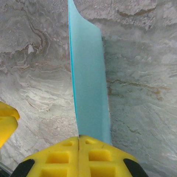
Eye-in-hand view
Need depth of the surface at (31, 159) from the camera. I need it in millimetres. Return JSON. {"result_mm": 62}
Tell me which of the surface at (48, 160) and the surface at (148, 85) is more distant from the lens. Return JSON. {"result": "surface at (148, 85)"}
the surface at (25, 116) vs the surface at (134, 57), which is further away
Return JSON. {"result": "surface at (25, 116)"}
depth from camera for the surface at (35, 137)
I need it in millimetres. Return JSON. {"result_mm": 291}
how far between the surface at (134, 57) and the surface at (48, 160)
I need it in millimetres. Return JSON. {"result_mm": 130}
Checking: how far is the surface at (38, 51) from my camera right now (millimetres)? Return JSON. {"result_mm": 262}
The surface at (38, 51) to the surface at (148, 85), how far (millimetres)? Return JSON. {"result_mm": 202}
